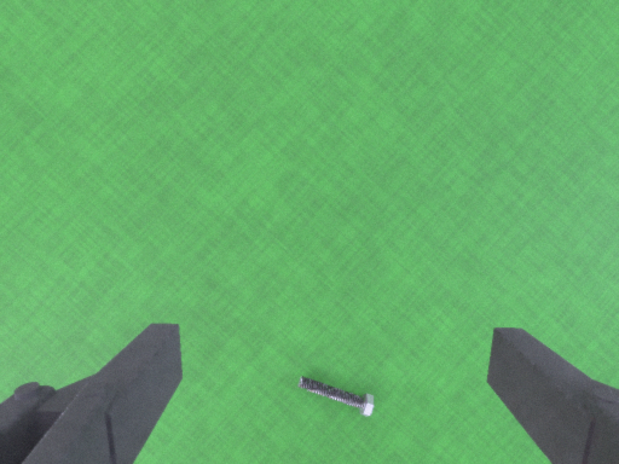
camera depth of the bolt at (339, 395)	17.3 cm
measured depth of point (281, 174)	17.9 cm
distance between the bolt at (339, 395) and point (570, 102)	19.7 cm
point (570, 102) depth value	18.8 cm
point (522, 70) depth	18.7 cm
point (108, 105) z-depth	17.5 cm
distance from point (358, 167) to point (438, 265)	6.6 cm
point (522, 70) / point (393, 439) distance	20.6 cm
